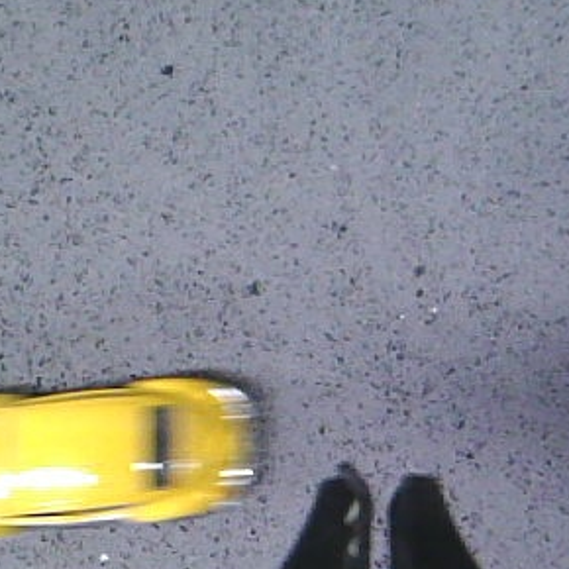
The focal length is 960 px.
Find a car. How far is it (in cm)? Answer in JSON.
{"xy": [150, 448], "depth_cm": 31.1}
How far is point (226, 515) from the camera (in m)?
0.332
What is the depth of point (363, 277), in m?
0.346
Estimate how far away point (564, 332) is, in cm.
33.8
